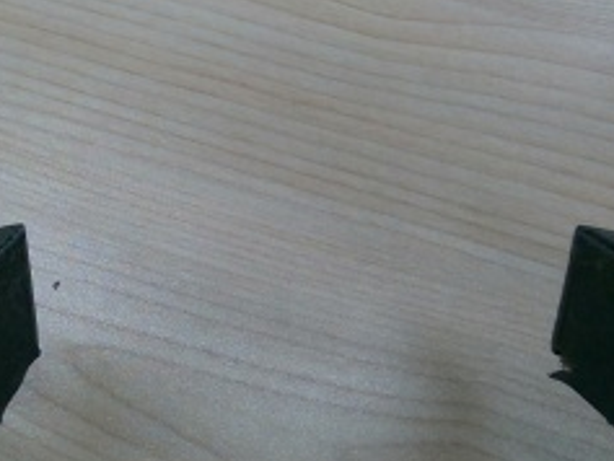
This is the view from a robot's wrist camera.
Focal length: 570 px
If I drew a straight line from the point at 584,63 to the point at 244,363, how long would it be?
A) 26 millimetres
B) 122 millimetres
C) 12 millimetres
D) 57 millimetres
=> B
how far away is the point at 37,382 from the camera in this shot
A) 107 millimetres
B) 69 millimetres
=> A
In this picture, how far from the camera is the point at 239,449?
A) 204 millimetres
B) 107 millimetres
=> B
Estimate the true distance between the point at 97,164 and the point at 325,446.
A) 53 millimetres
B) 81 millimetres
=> B
